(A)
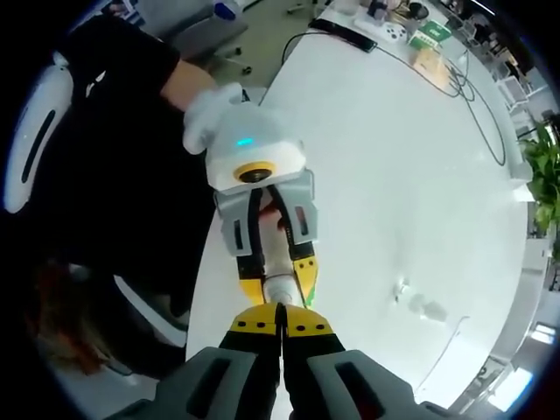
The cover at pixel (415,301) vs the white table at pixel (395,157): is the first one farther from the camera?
no
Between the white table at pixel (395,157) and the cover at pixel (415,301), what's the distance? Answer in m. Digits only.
0.22
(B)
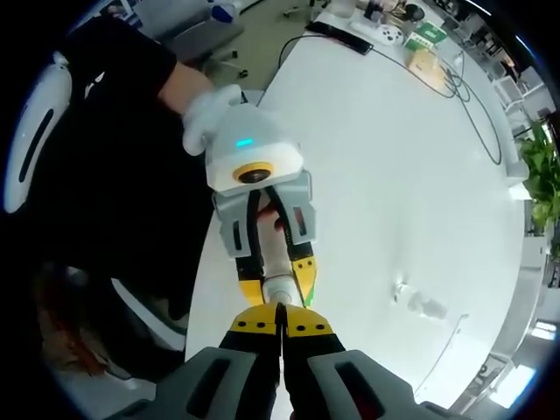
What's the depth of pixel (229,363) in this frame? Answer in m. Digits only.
0.05
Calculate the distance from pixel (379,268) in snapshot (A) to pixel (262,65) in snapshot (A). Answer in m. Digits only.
1.47
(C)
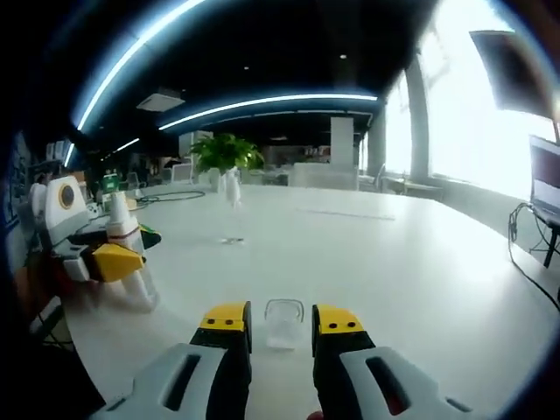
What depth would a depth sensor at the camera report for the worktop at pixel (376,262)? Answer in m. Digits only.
0.25
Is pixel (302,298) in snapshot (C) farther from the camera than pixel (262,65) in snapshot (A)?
no
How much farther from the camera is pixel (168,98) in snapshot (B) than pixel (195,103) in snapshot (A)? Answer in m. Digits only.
0.14
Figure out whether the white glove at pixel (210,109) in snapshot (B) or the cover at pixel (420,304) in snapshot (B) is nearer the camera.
white glove
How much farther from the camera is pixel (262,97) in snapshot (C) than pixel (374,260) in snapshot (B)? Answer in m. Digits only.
3.23
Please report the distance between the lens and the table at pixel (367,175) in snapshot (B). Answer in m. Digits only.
0.25
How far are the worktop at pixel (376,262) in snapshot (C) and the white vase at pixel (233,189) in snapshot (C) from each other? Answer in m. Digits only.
0.25
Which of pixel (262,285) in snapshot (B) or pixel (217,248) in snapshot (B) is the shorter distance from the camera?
pixel (262,285) in snapshot (B)
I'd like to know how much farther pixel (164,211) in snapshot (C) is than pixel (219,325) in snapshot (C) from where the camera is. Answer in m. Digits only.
0.46
